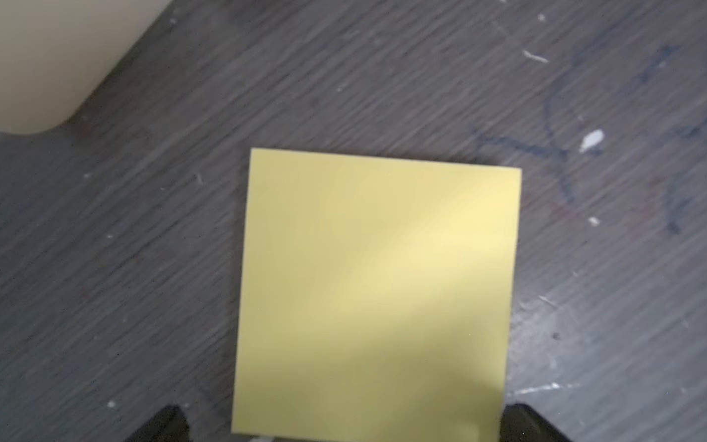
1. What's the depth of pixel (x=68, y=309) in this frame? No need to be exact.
10 cm
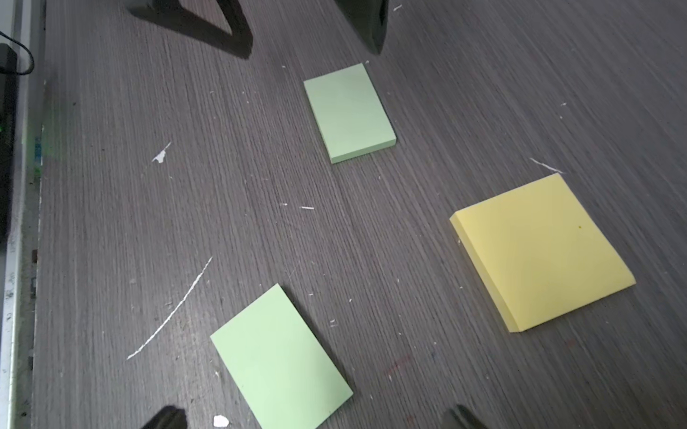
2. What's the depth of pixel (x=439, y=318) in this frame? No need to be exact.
20 cm
